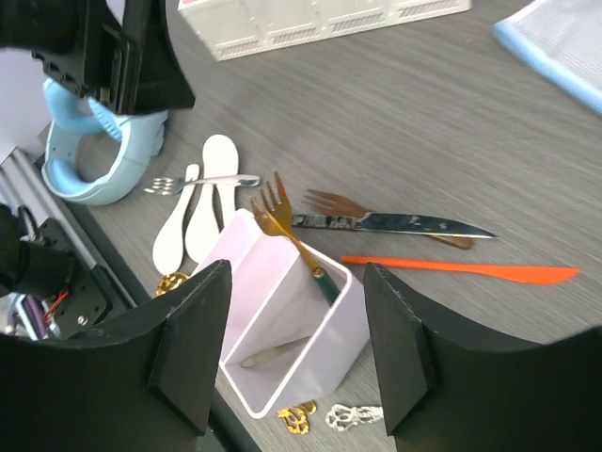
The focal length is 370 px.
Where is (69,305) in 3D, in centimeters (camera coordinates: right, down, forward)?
(-28.7, 9.8, 44.9)

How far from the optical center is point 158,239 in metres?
0.428

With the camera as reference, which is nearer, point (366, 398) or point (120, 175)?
point (366, 398)

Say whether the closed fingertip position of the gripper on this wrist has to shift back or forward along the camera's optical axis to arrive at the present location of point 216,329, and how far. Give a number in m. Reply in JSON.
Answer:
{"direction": "back", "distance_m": 0.021}

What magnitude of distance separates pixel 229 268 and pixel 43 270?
15.50 inches

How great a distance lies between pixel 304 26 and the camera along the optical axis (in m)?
0.441

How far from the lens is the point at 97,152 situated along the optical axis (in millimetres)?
543

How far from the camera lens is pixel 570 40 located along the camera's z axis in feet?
1.099

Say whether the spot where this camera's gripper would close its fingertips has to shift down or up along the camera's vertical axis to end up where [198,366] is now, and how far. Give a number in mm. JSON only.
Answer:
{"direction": "down", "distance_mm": 23}

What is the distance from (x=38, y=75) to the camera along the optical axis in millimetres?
594

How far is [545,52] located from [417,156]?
149mm

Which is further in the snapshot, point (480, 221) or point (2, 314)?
point (2, 314)

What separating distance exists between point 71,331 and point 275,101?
36.8 cm

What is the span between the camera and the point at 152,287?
422 millimetres

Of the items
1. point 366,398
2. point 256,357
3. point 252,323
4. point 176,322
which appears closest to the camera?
point 176,322

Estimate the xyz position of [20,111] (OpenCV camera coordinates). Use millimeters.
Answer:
(-470, -190, 607)

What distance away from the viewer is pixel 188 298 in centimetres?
10.1

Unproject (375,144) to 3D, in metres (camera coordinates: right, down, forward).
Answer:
(0.076, -0.083, 0.379)

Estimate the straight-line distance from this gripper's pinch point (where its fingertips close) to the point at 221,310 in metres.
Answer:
0.033

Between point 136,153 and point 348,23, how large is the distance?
300 mm

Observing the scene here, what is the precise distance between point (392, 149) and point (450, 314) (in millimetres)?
301

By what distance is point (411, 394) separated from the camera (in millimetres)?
87

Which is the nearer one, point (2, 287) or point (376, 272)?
point (376, 272)

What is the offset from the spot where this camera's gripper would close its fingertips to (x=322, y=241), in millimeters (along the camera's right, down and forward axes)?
(22, -2, 214)

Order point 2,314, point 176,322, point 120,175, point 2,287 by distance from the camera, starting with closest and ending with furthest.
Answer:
point 176,322 < point 2,287 < point 120,175 < point 2,314

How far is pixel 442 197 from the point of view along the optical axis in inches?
13.22

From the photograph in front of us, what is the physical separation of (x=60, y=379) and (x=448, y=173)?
0.343m
